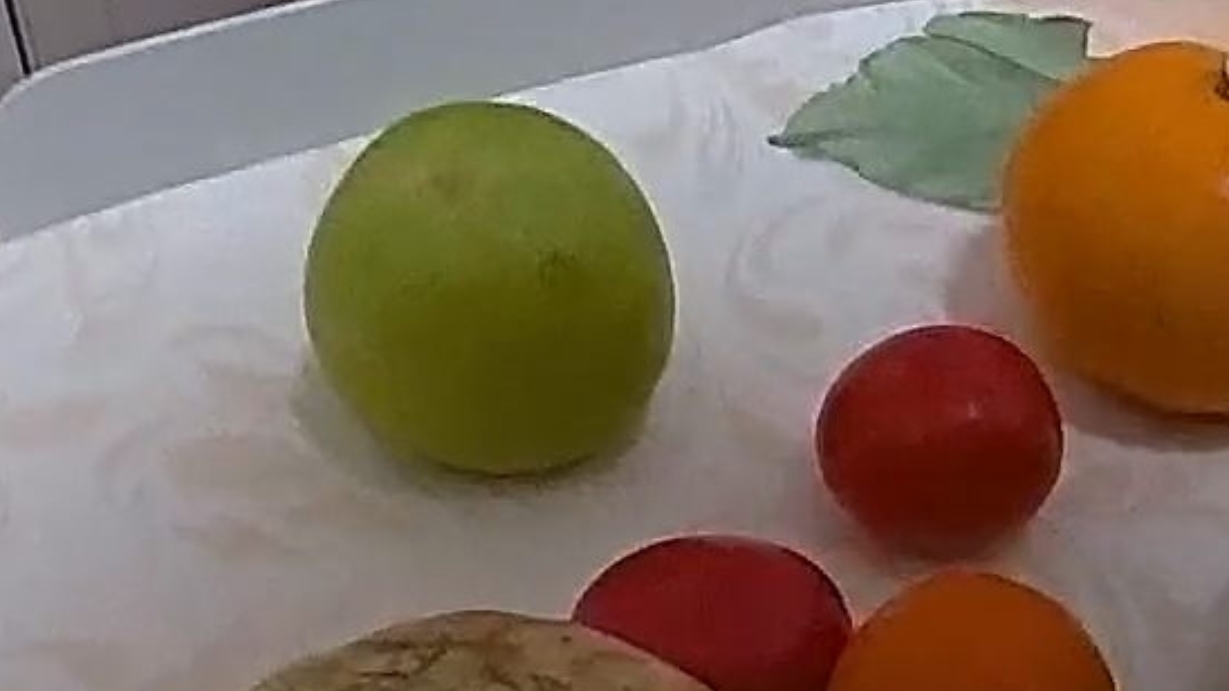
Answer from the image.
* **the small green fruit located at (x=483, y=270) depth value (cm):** 22
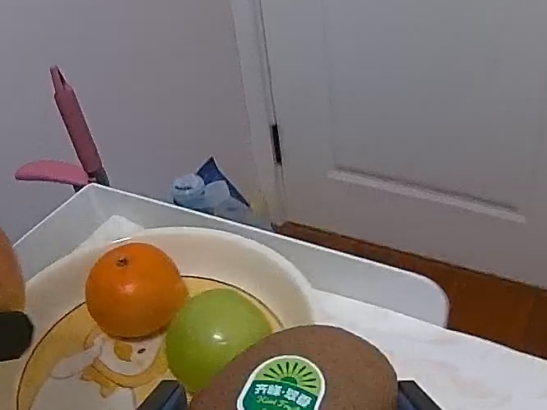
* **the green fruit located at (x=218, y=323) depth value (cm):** 30
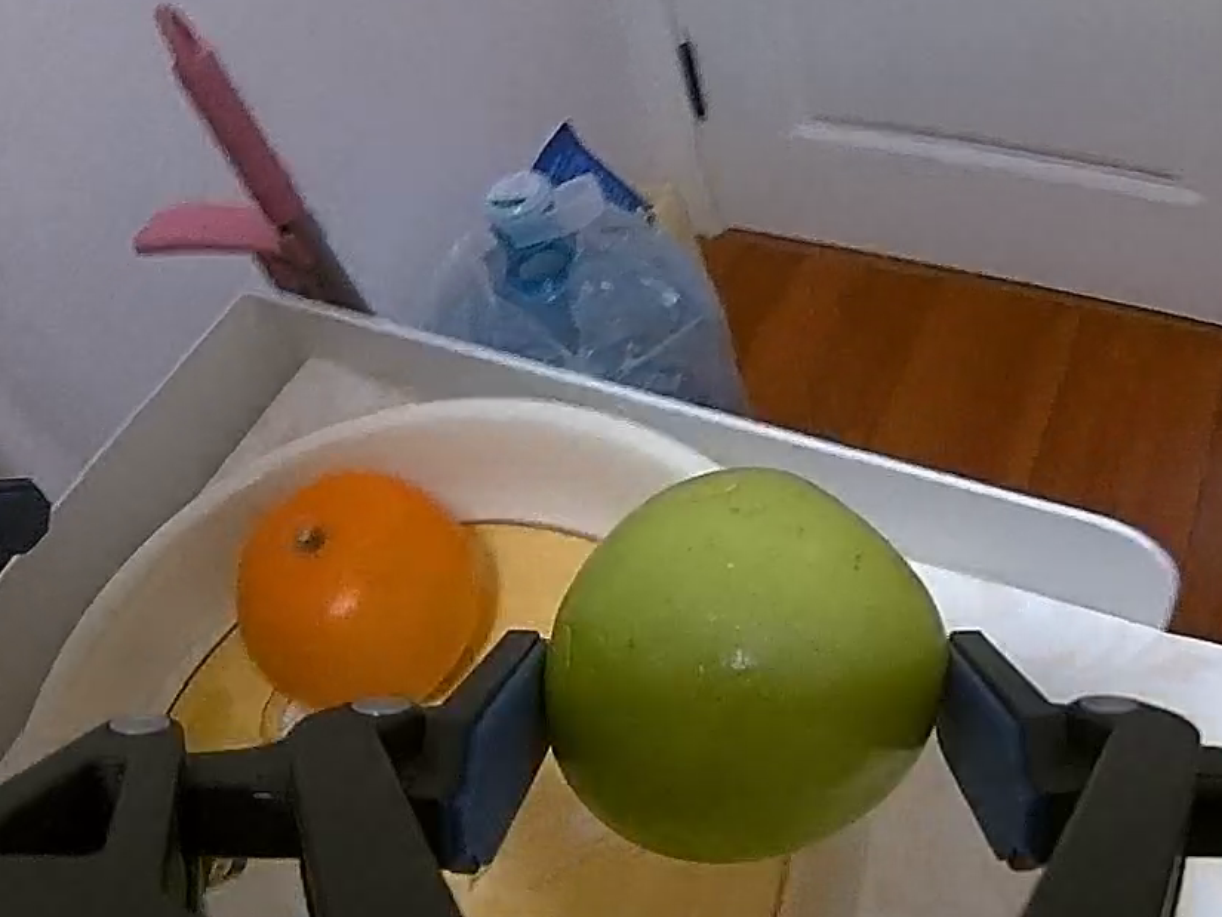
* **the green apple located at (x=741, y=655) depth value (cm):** 12
